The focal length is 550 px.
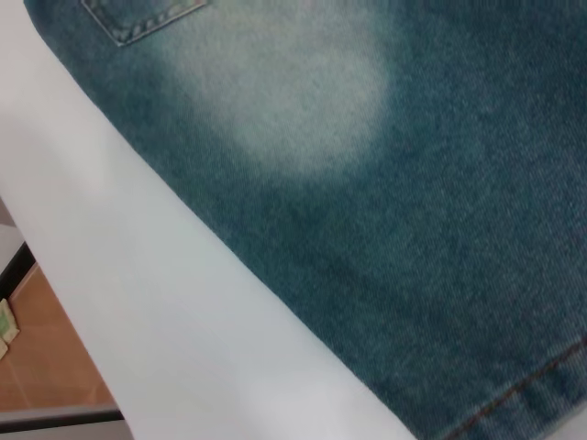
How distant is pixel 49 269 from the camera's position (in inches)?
12.37

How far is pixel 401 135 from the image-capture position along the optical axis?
229 mm

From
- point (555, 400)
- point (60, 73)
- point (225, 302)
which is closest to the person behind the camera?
point (555, 400)

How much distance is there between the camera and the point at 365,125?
0.237 m

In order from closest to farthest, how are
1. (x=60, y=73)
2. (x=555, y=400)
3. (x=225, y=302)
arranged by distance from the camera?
(x=555, y=400) < (x=225, y=302) < (x=60, y=73)

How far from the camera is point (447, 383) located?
0.198m

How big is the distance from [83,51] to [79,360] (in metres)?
1.356

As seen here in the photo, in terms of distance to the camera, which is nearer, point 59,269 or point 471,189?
point 471,189

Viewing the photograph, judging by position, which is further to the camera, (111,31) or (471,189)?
(111,31)

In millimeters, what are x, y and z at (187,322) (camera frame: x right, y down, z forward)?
(-52, 47, 260)

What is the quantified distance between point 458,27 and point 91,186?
208 mm

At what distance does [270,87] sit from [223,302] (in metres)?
0.104

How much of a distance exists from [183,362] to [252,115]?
0.396 ft

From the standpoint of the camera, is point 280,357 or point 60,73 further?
point 60,73

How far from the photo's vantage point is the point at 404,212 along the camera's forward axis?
22.1cm

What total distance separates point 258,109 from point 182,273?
87 millimetres

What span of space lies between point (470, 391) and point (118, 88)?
23.6cm

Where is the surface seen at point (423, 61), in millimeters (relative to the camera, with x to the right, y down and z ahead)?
(51, -66, 231)

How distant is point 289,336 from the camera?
233mm

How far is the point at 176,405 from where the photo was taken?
0.254m

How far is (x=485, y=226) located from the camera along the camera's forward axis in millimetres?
205

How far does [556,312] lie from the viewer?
0.187 metres

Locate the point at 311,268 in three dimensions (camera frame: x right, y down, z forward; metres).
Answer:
(0.005, 0.020, 0.234)
